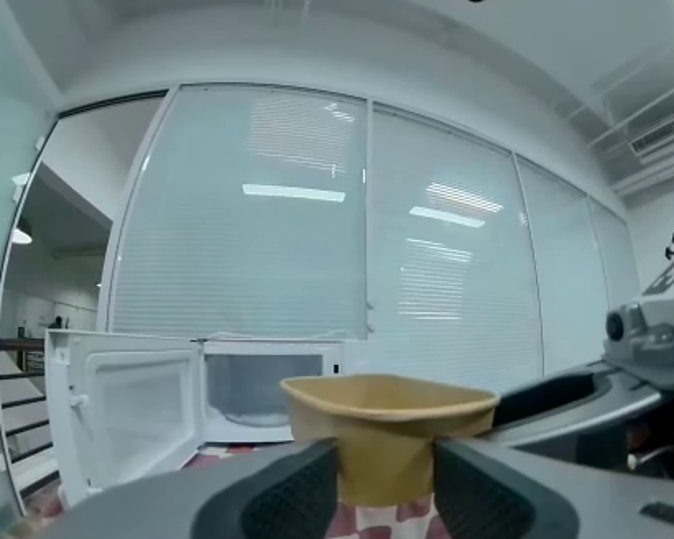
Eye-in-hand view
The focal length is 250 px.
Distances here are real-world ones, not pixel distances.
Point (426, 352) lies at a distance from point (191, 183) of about 49.2 in.
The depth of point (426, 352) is 37.8 in.
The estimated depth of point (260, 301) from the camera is 36.5 in.
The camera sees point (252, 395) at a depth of 28.2 in.
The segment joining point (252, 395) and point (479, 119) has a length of 86.1 in.
